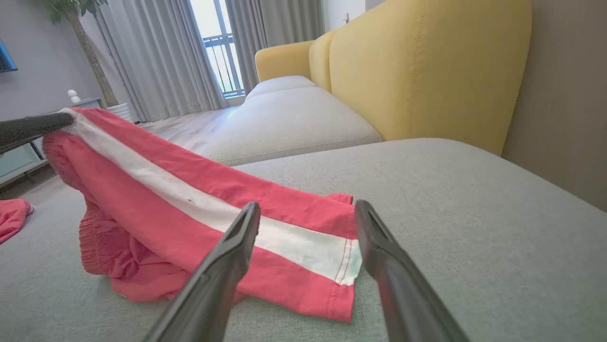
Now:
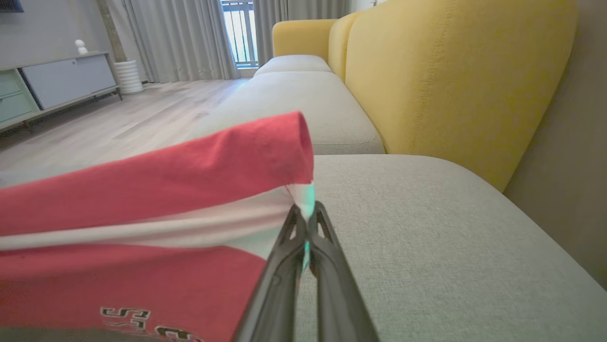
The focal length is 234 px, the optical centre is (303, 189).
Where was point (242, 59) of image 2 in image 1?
[228, 89]
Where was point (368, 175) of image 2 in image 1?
[378, 156]
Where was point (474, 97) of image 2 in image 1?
[456, 81]
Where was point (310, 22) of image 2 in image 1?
[289, 46]
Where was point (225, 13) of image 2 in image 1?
[207, 49]
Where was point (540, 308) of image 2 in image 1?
[551, 224]
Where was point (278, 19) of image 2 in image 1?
[258, 48]
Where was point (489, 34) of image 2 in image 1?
[459, 25]
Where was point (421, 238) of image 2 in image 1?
[438, 191]
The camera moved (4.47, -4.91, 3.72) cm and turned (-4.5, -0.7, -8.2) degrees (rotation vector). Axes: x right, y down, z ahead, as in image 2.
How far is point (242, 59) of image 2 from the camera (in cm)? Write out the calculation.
In image 1: (228, 89)
Lens distortion: small
With the camera's turn undone = (228, 89) rotated by (4.5, 0.7, 8.2) degrees = (245, 57)
Disparity in x = 245 − 242 = 3 px, too small to triangulate
Estimated depth ≈ 347.3 cm
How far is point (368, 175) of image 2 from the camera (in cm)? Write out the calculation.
In image 1: (378, 156)
Lens distortion: small
With the camera's turn undone = (378, 156) rotated by (4.5, 0.7, 8.2) degrees = (387, 148)
Disparity in y = 148 − 175 = -27 px
Pixels from centre = 148 − 189 = -41 px
Depth = (focal length × move down − pixels from centre × move ahead) ÷ disparity = (234 × (-4.91) − (-41) × 3.72) ÷ (-27) = (-1148.94 − (-152.52)) ÷ (-27) = -996.42 ÷ (-27) = 36.9 cm
